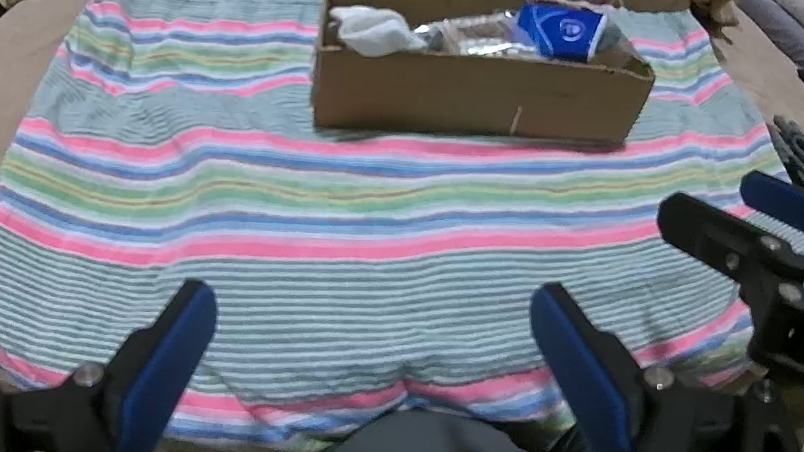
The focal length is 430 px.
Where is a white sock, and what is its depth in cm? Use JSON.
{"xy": [377, 30], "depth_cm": 23.5}
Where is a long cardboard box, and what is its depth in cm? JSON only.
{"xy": [478, 103], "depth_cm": 28.4}
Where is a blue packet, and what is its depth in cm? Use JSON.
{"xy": [561, 30], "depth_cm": 28.4}
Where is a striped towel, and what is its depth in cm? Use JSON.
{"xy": [345, 211], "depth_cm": 25.3}
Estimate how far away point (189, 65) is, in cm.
36.6
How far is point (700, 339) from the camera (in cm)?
22.6
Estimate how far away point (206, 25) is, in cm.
39.1
